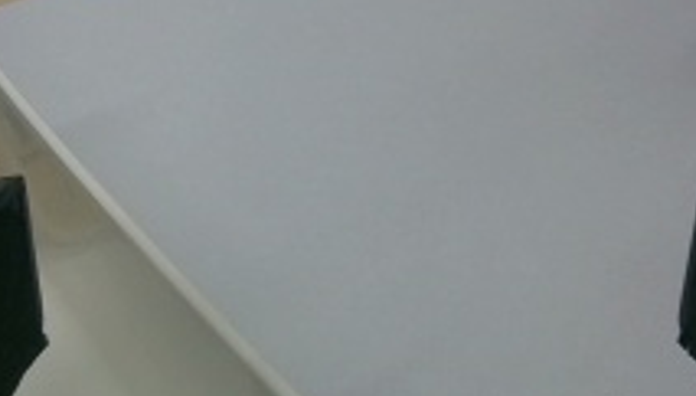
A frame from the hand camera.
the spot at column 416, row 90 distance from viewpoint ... 35.1 cm
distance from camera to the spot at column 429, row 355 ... 24.4 cm
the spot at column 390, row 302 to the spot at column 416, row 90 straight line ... 13.1 cm
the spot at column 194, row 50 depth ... 36.1 cm
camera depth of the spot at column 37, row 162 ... 18.8 cm
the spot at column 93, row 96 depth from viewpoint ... 32.7 cm
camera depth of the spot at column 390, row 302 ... 25.8 cm
